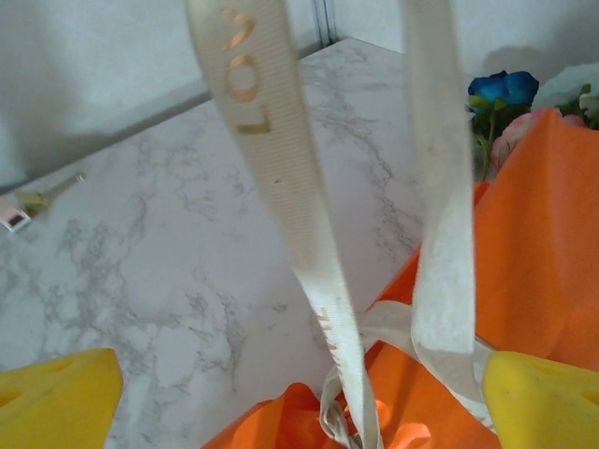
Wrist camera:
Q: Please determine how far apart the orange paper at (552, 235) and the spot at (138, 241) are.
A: 0.401 m
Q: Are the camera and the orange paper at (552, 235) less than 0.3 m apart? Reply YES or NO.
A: YES
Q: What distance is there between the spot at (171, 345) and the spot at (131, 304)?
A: 0.075 m
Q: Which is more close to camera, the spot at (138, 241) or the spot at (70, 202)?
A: the spot at (138, 241)
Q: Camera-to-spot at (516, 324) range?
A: 0.180 m
